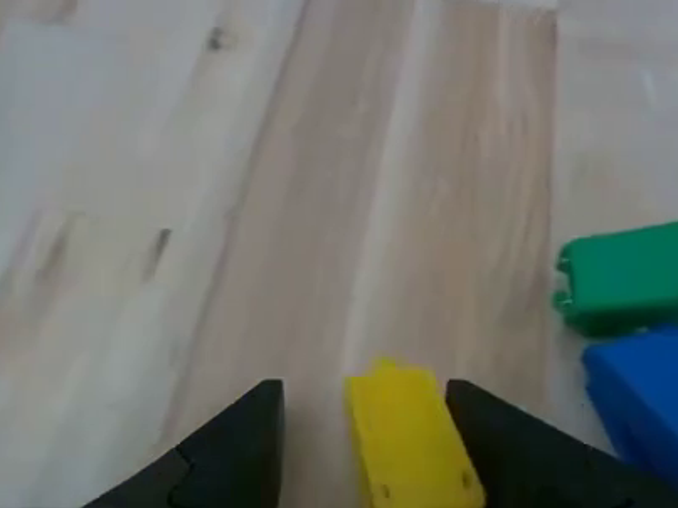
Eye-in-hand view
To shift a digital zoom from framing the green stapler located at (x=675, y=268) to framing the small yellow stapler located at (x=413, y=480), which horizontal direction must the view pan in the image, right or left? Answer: left
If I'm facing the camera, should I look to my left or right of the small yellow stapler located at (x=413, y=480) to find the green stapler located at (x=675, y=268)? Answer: left
